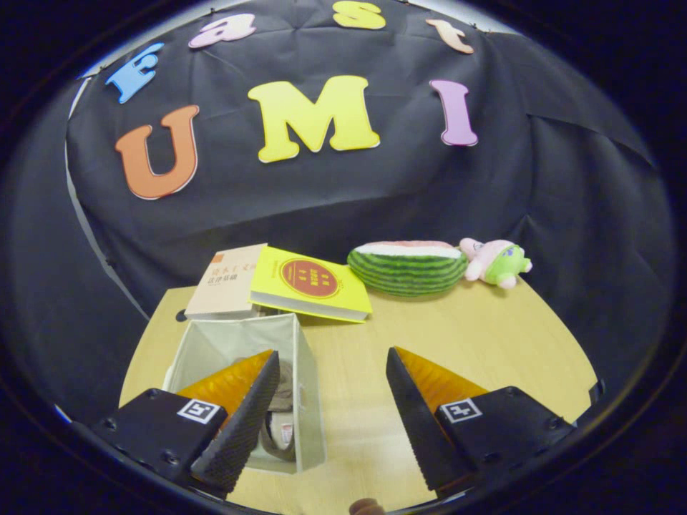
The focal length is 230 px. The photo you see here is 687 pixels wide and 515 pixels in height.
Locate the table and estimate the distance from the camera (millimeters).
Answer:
(476, 336), 435 millimeters

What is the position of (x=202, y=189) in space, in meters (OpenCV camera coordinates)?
(-0.429, -0.244, 0.599)

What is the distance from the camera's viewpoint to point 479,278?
0.62 meters

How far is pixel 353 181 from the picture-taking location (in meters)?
0.68

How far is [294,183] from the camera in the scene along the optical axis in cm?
65.1

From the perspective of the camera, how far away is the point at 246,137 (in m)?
0.56

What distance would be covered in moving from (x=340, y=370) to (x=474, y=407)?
1.246 feet

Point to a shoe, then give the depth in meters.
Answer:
(281, 421), 0.286 meters

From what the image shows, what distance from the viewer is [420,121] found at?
598mm

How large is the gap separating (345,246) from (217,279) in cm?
42.6

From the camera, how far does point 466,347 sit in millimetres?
411

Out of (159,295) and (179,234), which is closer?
(179,234)

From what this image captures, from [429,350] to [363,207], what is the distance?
20.19 inches

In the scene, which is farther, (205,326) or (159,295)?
(159,295)

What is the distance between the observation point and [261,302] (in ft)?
1.43

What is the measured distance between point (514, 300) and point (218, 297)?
2.491ft

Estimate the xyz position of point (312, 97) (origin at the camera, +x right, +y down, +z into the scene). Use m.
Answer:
(-0.083, -0.539, 0.528)

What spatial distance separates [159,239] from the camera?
631 millimetres

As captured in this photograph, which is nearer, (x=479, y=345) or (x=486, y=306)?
(x=479, y=345)
